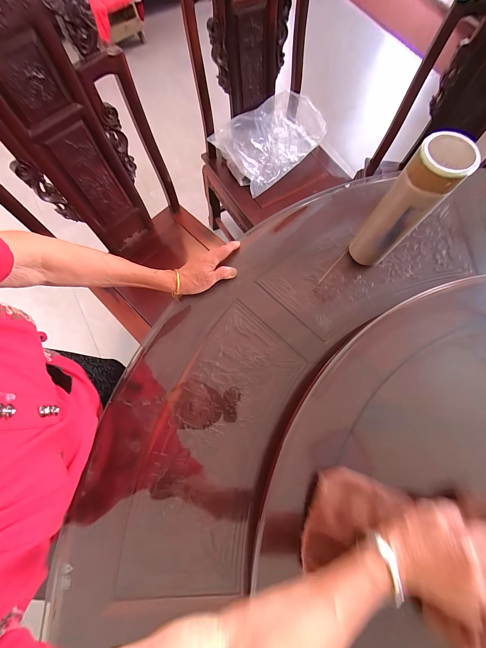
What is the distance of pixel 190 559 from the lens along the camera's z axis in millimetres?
378

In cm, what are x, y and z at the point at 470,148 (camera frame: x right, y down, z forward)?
(27.6, -21.4, 31.8)

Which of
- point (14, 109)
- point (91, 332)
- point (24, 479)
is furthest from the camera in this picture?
point (91, 332)

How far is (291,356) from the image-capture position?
470 mm

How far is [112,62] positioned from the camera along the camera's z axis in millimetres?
549

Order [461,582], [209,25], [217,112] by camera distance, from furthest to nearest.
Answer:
[217,112] → [209,25] → [461,582]

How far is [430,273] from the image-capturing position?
0.536m

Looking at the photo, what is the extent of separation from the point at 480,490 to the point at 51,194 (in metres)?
1.018

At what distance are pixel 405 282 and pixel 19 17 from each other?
850 millimetres

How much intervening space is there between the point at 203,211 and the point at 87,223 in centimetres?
89.3

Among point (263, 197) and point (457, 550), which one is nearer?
point (457, 550)

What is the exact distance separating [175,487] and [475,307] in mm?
577

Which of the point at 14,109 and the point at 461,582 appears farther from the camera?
the point at 14,109

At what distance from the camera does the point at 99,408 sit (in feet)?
1.378

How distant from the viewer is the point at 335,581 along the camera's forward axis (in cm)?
25.4

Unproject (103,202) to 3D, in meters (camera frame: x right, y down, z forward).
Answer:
(-0.416, -0.359, 0.734)

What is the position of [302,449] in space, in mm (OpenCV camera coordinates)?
(84, 179, 370)

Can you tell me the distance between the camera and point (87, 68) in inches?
20.90

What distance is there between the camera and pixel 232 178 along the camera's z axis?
103.3cm

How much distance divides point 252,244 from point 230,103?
80.5 centimetres

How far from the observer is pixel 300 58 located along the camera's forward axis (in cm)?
112.6

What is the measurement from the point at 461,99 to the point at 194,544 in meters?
1.460
